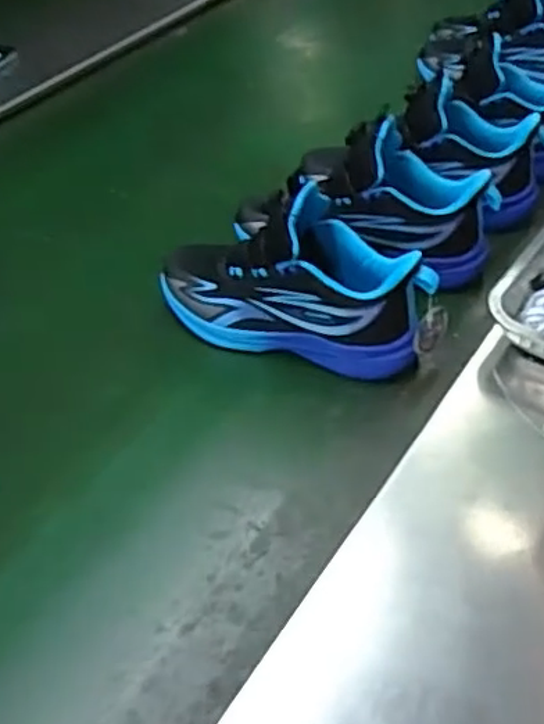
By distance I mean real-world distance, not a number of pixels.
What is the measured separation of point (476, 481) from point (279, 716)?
23.4 cm

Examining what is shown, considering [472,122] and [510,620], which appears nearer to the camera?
[510,620]

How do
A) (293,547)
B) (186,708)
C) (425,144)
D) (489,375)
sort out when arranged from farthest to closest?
(425,144) → (489,375) → (293,547) → (186,708)

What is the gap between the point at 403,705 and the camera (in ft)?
1.623

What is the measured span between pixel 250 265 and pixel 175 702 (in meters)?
0.375

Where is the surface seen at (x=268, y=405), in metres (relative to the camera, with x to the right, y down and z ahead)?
(-0.003, 0.041, 0.724)

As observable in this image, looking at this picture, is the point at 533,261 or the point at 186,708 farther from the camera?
the point at 533,261

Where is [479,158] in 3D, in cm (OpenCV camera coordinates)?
(22.0, -21.5, 81.6)

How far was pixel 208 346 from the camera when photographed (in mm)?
759

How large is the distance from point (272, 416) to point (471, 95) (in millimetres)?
437

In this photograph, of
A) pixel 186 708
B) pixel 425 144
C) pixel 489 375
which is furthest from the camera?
pixel 425 144

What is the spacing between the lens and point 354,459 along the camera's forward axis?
2.238 ft

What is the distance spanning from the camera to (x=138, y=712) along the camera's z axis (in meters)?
0.523

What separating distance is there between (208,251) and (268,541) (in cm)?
30.2

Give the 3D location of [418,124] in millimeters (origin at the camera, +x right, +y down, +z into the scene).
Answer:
(157, -254, 827)

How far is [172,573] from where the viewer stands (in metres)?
0.690

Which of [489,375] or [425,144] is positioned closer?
[489,375]

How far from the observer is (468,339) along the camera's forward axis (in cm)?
75.5

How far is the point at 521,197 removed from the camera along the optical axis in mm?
860

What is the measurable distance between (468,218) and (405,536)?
1.096 feet

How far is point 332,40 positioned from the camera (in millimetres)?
2266

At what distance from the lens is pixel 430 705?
19.50 inches

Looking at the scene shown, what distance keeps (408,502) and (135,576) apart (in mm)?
260
